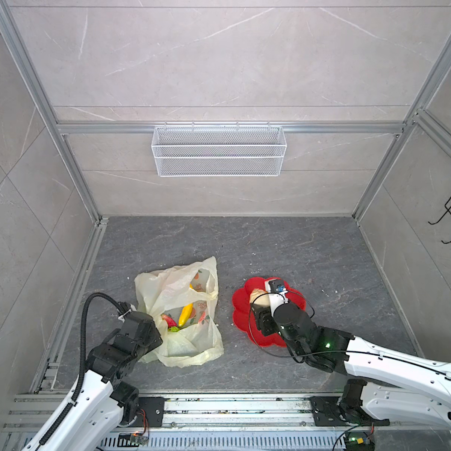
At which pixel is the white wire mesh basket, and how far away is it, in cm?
(175, 155), 95.2 cm
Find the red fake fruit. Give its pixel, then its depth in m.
(171, 323), 0.891 m
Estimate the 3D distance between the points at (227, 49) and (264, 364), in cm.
92.1
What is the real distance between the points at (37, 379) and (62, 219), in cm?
53.4
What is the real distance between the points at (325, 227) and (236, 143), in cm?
55.8
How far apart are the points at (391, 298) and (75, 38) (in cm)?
133.3
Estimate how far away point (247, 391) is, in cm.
79.8
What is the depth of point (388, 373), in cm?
49.7
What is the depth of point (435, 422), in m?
0.507
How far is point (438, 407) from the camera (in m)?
0.499
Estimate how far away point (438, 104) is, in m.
0.832
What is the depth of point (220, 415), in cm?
76.0
